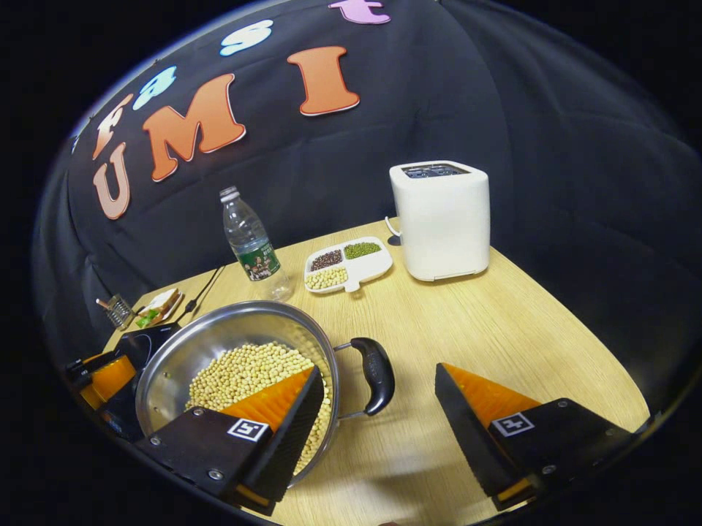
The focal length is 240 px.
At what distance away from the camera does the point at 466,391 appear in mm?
92

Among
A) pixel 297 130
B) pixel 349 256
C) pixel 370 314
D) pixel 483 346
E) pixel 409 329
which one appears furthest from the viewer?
pixel 297 130

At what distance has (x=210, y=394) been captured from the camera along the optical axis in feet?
0.660

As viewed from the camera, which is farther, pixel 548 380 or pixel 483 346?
pixel 483 346

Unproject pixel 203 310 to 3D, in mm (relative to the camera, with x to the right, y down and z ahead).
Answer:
(-316, 109, 415)

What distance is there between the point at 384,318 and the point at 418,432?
0.162 meters

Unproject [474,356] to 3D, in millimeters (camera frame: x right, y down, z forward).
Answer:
(120, 106, 190)

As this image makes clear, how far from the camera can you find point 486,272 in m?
0.294

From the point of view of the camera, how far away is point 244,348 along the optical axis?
0.862ft

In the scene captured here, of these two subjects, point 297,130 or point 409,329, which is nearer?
point 409,329

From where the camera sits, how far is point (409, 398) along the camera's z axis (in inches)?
6.81

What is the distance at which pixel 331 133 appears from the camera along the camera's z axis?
521 millimetres

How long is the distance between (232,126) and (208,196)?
233mm

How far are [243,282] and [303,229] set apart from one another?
0.248 m

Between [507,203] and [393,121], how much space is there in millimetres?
447

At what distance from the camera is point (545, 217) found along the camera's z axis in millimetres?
481

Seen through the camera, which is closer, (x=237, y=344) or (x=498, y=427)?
(x=498, y=427)

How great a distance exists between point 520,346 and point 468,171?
253mm

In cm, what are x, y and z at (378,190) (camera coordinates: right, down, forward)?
(7.2, -22.7, 60.8)

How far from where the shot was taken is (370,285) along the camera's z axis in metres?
0.347

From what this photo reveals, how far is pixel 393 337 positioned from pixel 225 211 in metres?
0.295

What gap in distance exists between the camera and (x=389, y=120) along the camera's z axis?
0.509 m

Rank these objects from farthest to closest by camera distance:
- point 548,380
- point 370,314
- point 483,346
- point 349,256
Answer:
point 349,256
point 370,314
point 483,346
point 548,380
